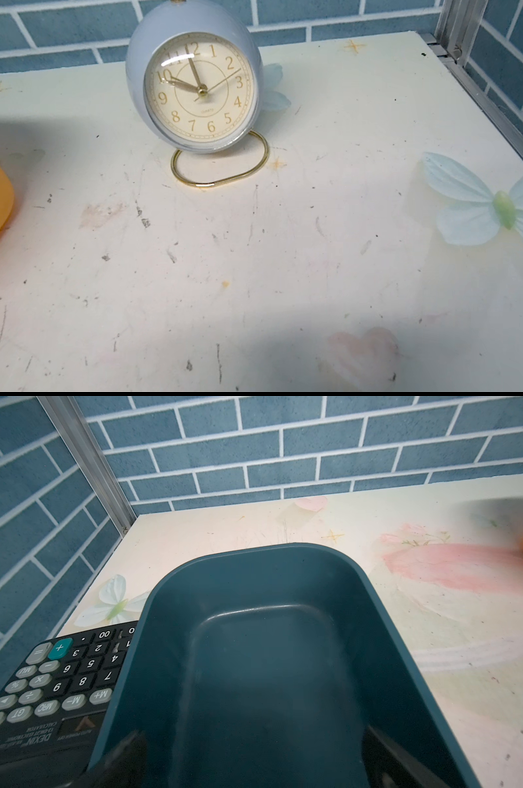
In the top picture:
The point at [309, 207] lies at roughly 23.6 cm from the camera.
The point at [255, 379] lies at roughly 16.3 cm from the camera.
The point at [438, 337] lies at roughly 16.9 cm from the camera.
